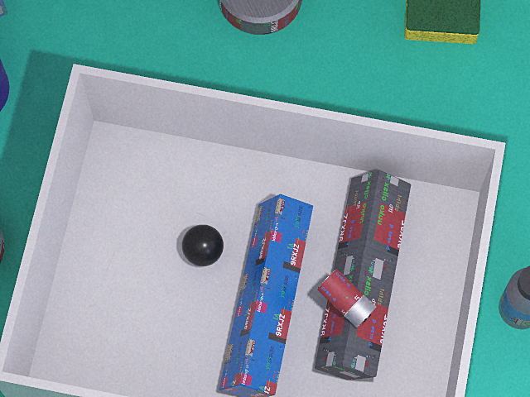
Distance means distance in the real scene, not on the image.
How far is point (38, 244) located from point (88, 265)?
0.11 metres

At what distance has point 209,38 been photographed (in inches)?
62.00

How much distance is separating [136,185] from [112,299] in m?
0.12

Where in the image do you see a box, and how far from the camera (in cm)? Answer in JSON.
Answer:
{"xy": [267, 298], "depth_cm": 142.8}

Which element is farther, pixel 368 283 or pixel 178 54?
pixel 178 54

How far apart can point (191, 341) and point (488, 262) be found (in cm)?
29.3

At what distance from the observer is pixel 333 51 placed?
156.9 centimetres

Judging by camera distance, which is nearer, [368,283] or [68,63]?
[368,283]

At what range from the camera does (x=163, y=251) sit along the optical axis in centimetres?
149.9

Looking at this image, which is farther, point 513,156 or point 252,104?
point 513,156

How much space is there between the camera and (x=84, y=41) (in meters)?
1.57

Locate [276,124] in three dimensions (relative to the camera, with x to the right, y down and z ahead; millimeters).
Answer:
(10, -69, 1456)

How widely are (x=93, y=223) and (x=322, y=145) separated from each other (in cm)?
23.4

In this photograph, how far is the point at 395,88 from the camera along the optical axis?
1.55 metres

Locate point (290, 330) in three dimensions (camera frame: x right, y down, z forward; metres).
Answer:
(0.024, 0.124, 1.473)

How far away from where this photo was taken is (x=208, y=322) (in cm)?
147.6

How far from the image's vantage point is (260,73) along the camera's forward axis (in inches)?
61.49

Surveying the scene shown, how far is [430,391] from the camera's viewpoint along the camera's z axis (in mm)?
1453
